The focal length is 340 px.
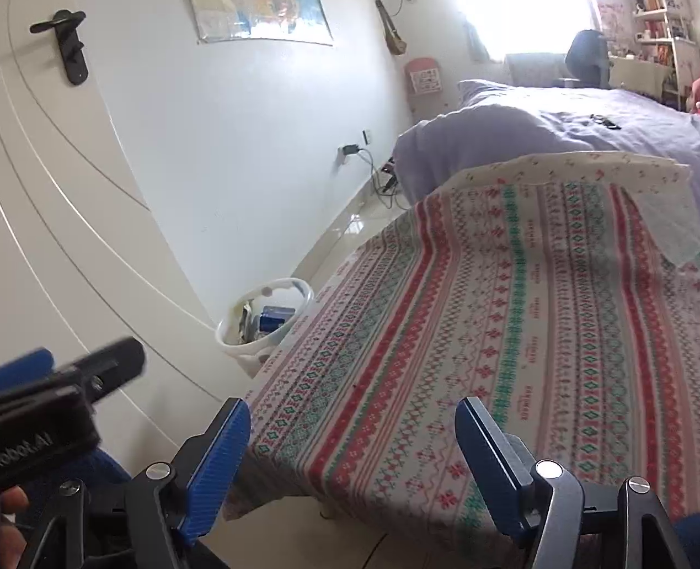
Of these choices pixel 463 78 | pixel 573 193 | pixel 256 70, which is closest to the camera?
pixel 573 193

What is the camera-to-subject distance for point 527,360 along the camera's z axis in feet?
0.970

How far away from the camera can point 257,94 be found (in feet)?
3.043

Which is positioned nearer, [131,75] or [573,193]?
[573,193]

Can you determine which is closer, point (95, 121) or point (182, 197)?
point (95, 121)

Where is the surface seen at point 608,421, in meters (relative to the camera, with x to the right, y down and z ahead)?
(0.222, 0.112, 0.208)

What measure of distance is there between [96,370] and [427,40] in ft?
10.685

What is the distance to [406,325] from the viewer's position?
391mm

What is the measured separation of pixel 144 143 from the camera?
587 mm

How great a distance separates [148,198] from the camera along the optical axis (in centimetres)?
61.0

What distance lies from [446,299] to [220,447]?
362 mm

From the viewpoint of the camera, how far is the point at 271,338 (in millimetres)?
463

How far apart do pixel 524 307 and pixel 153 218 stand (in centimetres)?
59.7

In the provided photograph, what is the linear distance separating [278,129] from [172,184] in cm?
49.3

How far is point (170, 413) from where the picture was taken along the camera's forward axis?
20.39 inches

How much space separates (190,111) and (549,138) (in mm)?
775

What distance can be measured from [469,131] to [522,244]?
0.189 m

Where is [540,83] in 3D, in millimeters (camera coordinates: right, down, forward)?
(1414, -1547, 1916)

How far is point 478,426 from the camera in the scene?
91 mm

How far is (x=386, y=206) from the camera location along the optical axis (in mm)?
1540

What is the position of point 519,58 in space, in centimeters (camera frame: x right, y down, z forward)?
(128.3, -176.9, 193.0)

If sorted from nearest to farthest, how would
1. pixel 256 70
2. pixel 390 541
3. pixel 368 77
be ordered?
1. pixel 390 541
2. pixel 256 70
3. pixel 368 77

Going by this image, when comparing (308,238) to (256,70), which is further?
(308,238)
